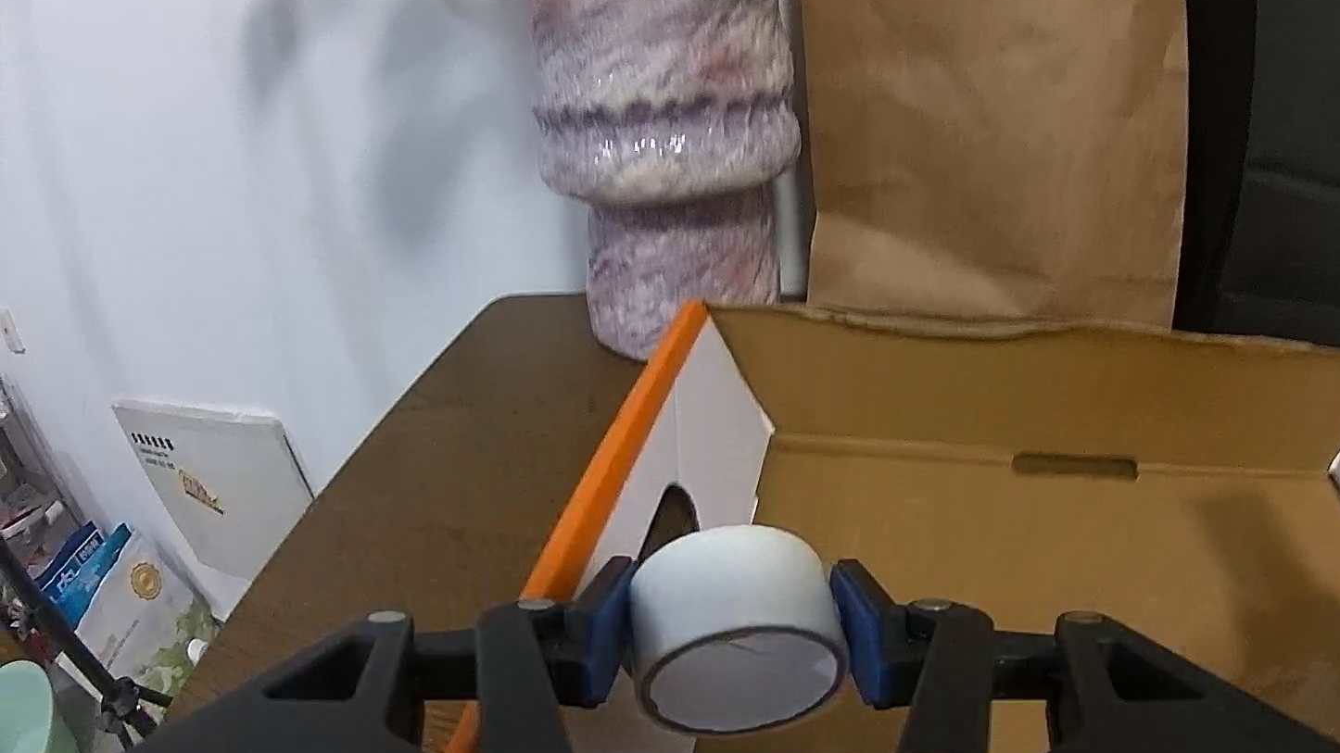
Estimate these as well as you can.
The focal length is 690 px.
The brown paper shopping bag located at 996,51 is the destination. Which way should the white tape roll be pushed: left or right?
[A] right
[B] left
Answer: [A]
Using the white tape roll as the baseline, is the brown paper shopping bag located at 996,51 farther from the camera or closer to it?
[A] closer
[B] farther
Answer: [B]
is the white tape roll too wide for a gripper opening of 0.9in?
[A] Yes
[B] No
Answer: [A]
in the photo, does the white tape roll have to go down or up to get to the brown paper shopping bag located at 996,51?
[A] up
[B] down
Answer: [A]
